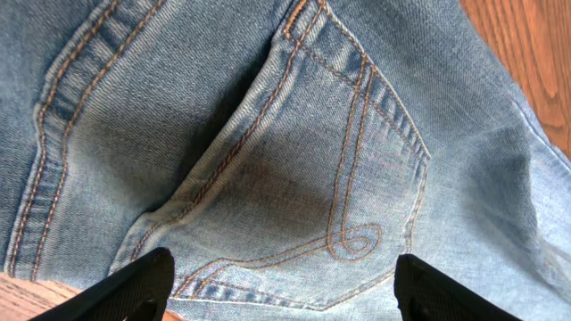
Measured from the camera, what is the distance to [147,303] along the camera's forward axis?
0.081 m

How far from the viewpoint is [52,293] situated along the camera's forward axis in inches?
6.19

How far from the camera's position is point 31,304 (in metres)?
0.155

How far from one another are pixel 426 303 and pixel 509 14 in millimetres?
223

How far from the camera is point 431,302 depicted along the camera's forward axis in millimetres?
73

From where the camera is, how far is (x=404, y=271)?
89 mm

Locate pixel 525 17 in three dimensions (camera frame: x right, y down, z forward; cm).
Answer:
(17.2, -10.3, 20.6)

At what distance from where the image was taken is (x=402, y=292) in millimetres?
89

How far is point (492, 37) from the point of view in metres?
0.202

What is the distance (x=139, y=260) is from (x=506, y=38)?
0.862ft

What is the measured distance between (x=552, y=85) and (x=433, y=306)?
26.6 cm

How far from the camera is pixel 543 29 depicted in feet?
0.706

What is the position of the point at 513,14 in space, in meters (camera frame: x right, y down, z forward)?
(0.160, -0.103, 0.202)

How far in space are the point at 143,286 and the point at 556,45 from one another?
316 millimetres

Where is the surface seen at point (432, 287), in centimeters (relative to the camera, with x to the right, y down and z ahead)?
(3.7, 3.2, 7.2)

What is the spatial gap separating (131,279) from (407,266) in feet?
0.251

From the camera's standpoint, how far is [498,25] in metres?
0.200
